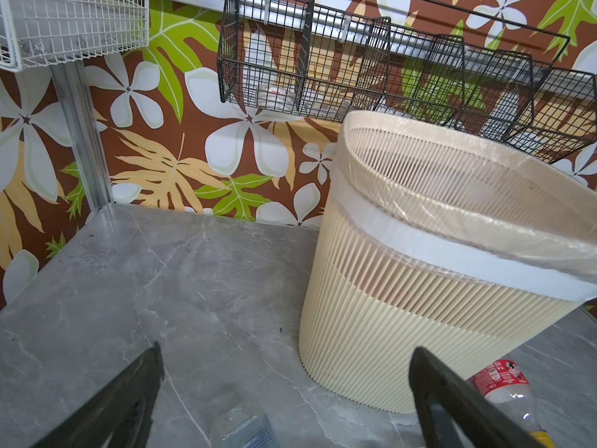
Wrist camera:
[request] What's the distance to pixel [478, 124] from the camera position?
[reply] about 54.9 cm
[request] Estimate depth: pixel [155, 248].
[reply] about 47.6 cm
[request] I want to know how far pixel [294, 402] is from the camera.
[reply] about 33.4 cm
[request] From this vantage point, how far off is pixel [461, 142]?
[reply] about 36.6 cm
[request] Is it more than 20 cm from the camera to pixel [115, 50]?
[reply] yep
